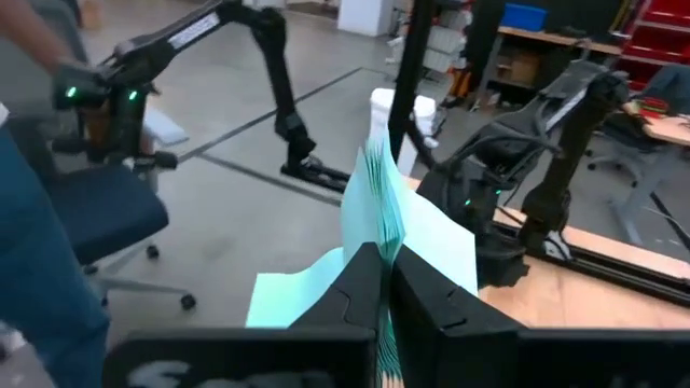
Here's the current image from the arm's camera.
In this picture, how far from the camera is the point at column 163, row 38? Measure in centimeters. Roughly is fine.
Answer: Maybe 60 cm.
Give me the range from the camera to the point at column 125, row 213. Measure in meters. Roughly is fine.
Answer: 1.15 m, roughly.
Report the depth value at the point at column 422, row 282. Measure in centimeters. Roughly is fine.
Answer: It's roughly 8 cm from the lens.
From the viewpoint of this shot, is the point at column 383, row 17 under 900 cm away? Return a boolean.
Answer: True
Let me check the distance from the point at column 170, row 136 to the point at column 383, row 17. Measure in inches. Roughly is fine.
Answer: My estimate is 212 in.
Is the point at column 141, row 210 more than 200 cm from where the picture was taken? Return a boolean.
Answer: False
